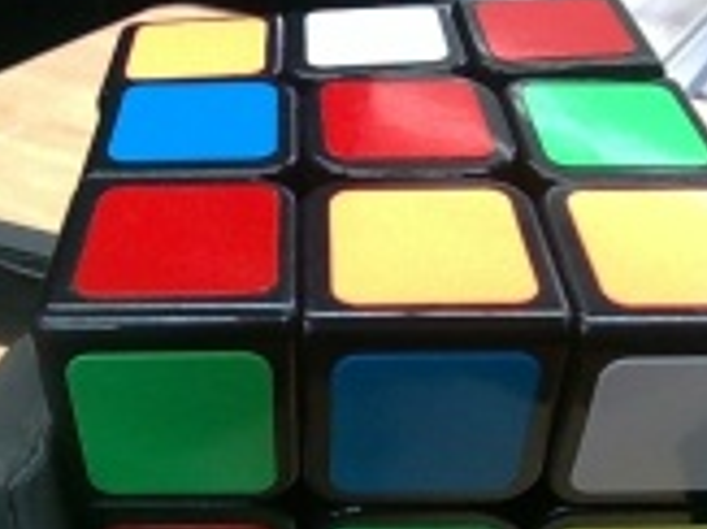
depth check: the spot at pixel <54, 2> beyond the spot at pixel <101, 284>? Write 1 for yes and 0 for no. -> 1
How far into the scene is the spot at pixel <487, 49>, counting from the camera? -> Approx. 93 millimeters.
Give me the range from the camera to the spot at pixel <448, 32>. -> Approx. 96 millimeters.
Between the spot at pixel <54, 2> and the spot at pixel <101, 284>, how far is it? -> Approx. 1393 millimeters.
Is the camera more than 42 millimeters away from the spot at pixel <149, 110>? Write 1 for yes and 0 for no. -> 1
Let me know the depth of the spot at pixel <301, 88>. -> Approx. 87 millimeters.
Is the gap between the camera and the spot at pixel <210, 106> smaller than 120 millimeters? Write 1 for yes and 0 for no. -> 1
